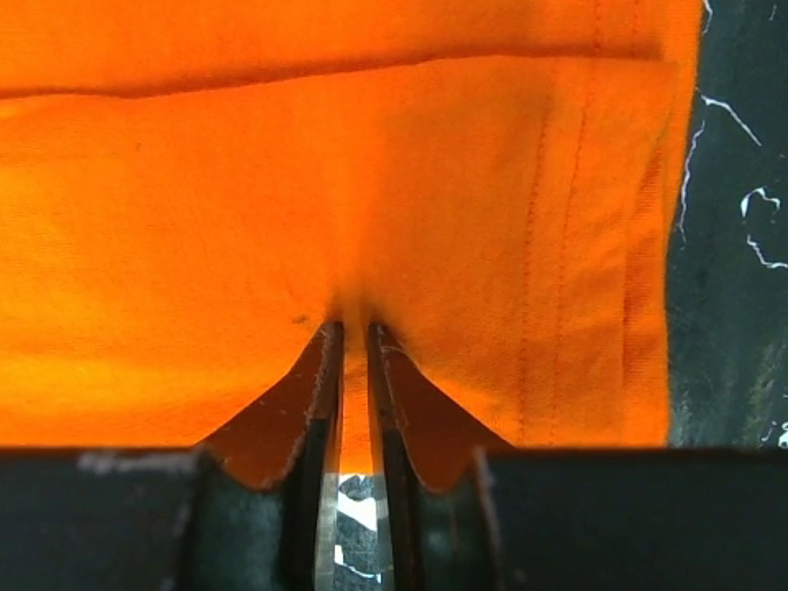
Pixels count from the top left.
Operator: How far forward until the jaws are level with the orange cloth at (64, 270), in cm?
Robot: 0.9 cm
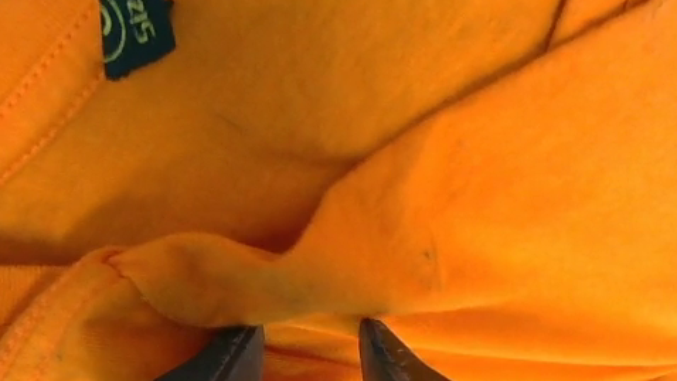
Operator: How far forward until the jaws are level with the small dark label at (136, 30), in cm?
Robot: 1.6 cm
